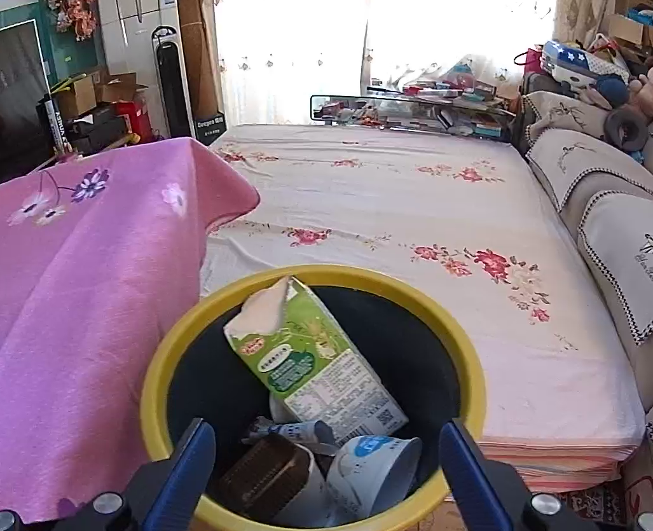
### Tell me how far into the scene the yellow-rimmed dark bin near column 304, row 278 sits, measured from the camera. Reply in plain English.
Approximately 329 millimetres.

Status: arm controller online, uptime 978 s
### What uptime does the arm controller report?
978 s

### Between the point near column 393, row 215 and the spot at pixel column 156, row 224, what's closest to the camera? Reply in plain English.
Going with the spot at pixel column 156, row 224.

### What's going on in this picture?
A gripper's two blue-and-black fingers are at a bin of discarded packaging in a cluttered, lived-in room.

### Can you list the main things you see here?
I see a trash bin with litter in it, a pink cloth, a large flat surface with a floral cover, cushions, curtains and some boxes.

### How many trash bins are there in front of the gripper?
Just one.

